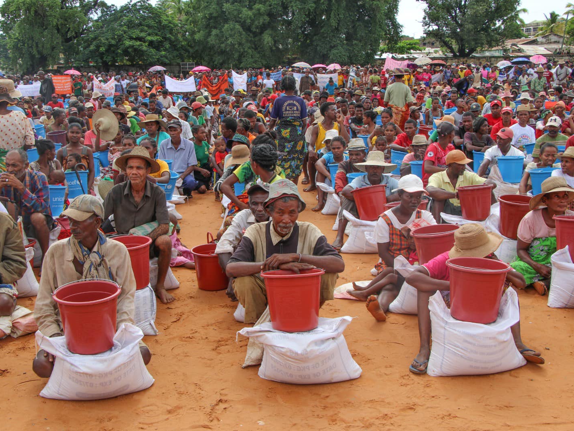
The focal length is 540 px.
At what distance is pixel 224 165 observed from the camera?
751cm

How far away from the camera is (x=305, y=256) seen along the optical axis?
370cm

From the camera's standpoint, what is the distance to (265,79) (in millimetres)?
26078

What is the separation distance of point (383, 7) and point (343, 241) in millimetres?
37012

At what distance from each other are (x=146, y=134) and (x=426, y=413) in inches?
295

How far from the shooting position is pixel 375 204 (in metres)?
6.21

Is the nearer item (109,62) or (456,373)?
(456,373)

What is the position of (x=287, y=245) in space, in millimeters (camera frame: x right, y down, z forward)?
(-1, 215, 3932)

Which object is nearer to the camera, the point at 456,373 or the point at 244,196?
the point at 456,373

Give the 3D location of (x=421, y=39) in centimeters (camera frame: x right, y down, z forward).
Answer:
(1645, -2148, 6667)

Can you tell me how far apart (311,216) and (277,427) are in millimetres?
5256

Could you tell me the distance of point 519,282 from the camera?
12.1 ft

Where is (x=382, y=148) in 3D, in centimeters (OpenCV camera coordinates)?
(152, -106, 866)

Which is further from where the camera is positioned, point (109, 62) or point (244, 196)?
point (109, 62)

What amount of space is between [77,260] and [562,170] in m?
5.30

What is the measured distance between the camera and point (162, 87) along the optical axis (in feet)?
83.0

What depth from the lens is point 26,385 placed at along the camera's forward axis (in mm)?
3621

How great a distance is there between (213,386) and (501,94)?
16.0m

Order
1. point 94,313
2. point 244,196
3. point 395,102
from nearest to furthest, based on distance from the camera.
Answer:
point 94,313
point 244,196
point 395,102

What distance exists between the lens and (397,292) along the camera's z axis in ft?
15.8

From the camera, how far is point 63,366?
3.28 m

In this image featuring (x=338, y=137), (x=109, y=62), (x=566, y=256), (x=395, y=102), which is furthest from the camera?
(x=109, y=62)

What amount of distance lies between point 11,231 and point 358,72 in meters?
26.4
